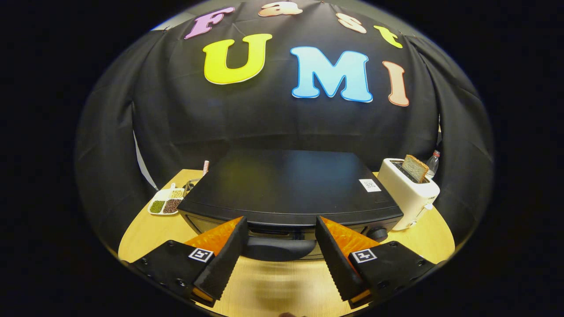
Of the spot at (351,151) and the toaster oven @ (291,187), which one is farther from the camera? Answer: The spot at (351,151) is further away.
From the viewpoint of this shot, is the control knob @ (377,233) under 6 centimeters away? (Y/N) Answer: N.
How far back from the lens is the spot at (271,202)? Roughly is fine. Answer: I'd estimate 17 centimeters.
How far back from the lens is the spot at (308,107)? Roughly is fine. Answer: Estimated at 52 centimeters.
